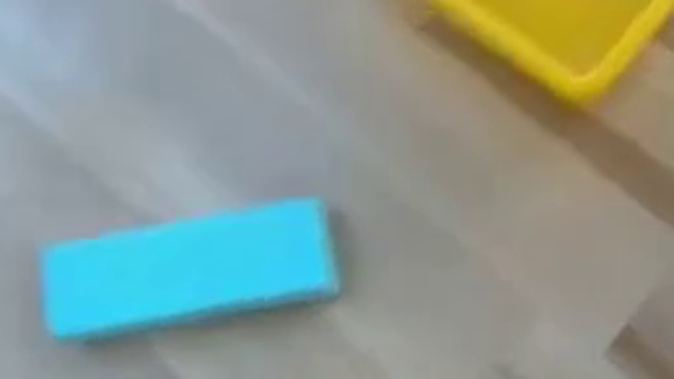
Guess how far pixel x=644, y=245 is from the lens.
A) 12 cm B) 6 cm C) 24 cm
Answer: C
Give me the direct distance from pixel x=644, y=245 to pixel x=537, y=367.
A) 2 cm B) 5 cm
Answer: B
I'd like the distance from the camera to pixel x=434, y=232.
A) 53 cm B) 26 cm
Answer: B
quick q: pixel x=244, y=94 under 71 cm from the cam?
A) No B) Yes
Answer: B
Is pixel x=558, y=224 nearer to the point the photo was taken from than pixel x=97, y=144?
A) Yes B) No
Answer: A
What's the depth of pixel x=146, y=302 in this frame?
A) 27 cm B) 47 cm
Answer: A
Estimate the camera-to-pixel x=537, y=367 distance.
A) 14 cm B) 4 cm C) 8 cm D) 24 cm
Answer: D
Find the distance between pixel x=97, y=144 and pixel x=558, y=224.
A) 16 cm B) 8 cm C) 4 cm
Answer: A
